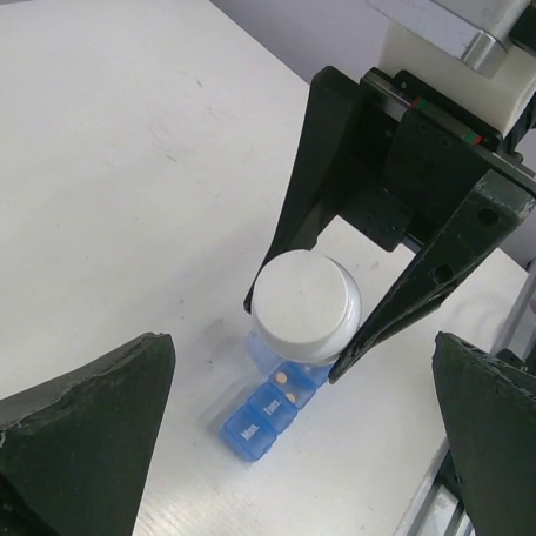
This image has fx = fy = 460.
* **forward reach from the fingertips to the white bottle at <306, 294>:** 4 cm.
